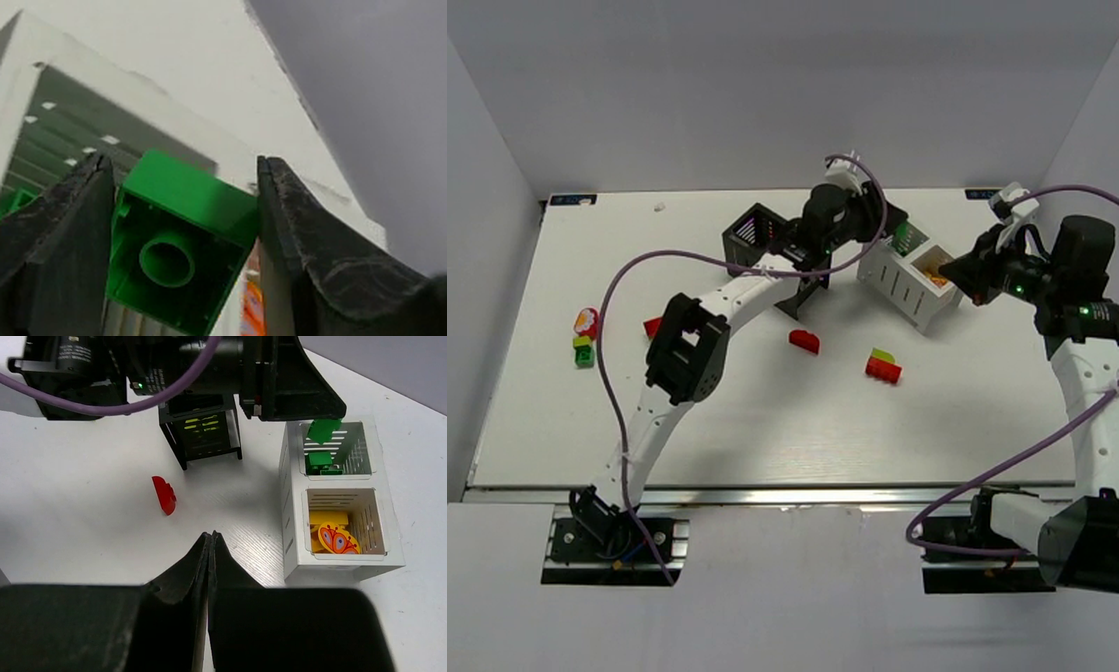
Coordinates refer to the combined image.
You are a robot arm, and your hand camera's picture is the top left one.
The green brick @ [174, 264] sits 15.1 centimeters from the camera.
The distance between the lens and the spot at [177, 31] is 43.9 centimeters.
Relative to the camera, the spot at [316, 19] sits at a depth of 54.0 centimeters.
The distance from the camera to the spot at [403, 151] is 54.6 centimeters.
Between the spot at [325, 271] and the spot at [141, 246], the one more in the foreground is the spot at [325, 271].
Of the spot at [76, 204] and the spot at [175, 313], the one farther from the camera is the spot at [175, 313].
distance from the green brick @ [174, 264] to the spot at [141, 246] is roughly 0.9 centimeters
